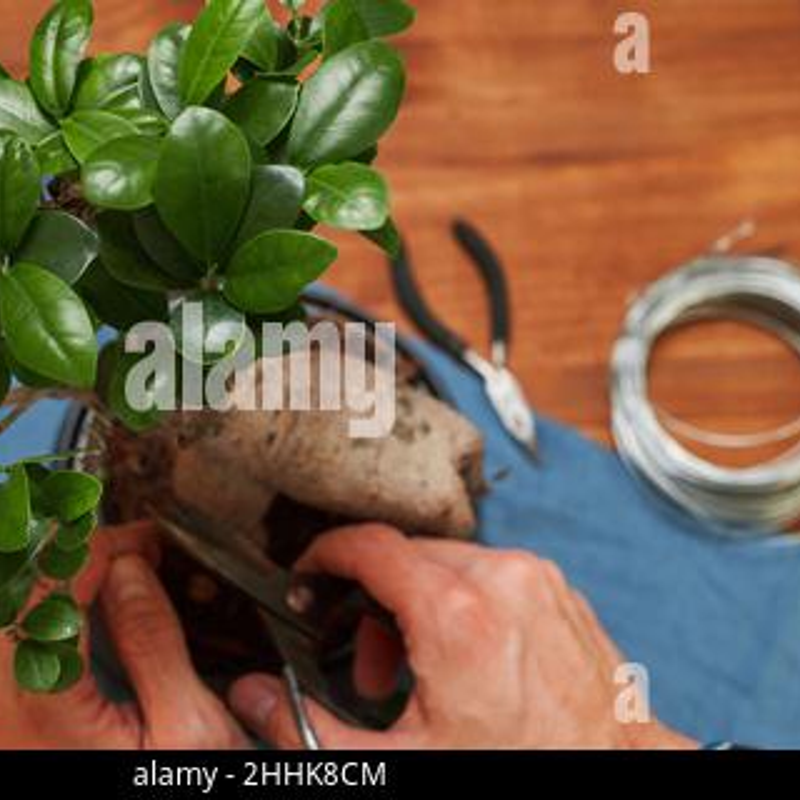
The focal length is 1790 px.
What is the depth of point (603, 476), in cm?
76.4
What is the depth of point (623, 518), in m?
0.761
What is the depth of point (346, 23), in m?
0.495
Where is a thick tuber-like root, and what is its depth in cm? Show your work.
Position in the image: (336, 466)
Edges: (176, 461), (481, 471)
Apparent size = √((481 − 176)² + (471 − 461)²) = 305 px
Actual size ≈ 11.0 cm
Depth = focal length × actual size / apparent size = 1790 × 11.0 / 305 = 64.6 cm
